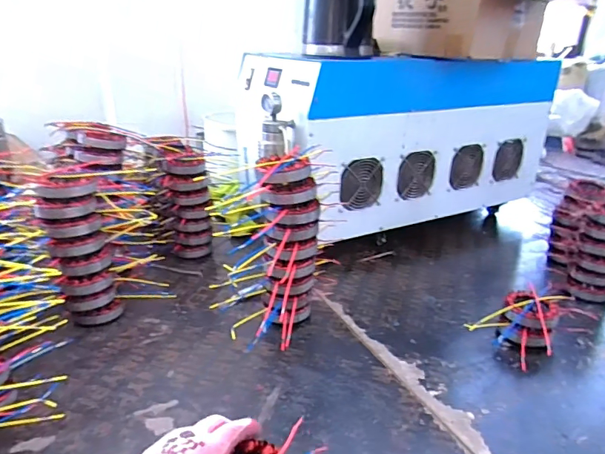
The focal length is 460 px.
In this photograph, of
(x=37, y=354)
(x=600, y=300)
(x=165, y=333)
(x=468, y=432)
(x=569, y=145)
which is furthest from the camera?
(x=569, y=145)

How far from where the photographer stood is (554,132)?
2093 mm

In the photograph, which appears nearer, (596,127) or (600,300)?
(600,300)

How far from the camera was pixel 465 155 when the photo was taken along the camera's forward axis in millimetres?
1113

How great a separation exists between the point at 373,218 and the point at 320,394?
480mm

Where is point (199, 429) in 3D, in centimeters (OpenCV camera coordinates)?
(-8.9, 17.5, 39.5)

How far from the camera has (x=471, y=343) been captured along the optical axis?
30.24 inches

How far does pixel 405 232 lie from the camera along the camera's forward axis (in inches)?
45.59

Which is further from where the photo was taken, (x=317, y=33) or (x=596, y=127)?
(x=596, y=127)

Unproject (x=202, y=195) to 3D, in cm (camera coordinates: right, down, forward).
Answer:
(-21.0, -6.6, 96.2)

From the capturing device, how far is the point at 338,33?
89.1 cm

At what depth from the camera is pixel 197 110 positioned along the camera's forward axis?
160.0cm

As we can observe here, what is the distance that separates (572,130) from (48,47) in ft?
7.430

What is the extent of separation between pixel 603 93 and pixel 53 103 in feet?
8.495

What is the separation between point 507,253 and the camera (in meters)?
1.155

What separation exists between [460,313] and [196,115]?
1.153 meters

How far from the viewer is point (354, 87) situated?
0.916 metres

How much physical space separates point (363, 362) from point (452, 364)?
0.457 feet

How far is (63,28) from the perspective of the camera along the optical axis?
5.950 ft

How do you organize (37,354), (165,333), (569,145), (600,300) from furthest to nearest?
(569,145) > (600,300) > (165,333) > (37,354)

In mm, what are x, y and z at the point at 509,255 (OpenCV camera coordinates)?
(523, 72, 1151)

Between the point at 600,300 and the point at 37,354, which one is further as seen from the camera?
the point at 600,300

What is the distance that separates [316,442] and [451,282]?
0.520 m
